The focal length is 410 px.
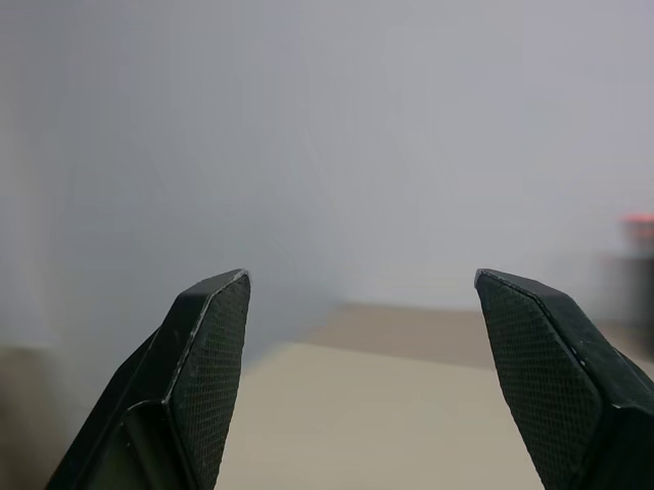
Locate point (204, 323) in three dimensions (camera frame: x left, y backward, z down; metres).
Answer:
(0.021, -0.070, 0.013)

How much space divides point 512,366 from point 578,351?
0.073 ft

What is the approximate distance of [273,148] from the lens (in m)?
0.812

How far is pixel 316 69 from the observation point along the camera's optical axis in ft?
2.509

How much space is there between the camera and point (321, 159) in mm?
786

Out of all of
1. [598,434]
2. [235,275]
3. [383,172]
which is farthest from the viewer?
[383,172]

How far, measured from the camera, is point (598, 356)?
6.2 centimetres

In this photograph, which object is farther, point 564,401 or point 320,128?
point 320,128

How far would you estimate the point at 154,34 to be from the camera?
2.773 feet

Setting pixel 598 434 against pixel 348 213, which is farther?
pixel 348 213

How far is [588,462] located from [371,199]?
72.1 centimetres

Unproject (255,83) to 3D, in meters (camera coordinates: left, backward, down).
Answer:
(0.141, -0.799, -0.328)

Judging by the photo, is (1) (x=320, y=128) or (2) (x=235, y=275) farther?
(1) (x=320, y=128)

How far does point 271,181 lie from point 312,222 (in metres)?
0.119

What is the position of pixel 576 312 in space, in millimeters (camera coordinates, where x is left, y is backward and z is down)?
(-45, -71, 12)

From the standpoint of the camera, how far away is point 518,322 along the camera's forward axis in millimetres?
80

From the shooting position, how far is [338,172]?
779mm

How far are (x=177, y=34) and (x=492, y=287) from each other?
92.9 centimetres

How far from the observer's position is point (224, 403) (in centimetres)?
7.9

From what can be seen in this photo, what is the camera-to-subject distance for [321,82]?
0.765m

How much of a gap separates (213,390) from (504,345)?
0.062m

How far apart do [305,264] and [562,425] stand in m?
0.782

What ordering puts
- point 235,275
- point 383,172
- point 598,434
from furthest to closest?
point 383,172, point 235,275, point 598,434
